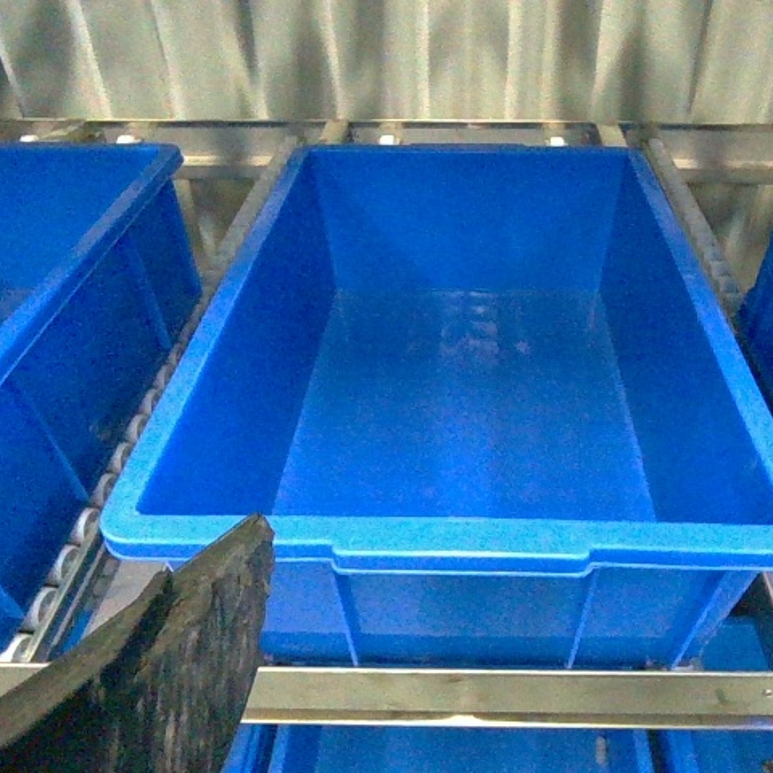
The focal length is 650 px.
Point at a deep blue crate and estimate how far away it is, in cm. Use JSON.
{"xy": [462, 363], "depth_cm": 67.4}
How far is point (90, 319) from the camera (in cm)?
51.6
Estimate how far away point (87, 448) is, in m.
0.505
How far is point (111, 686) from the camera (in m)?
0.066
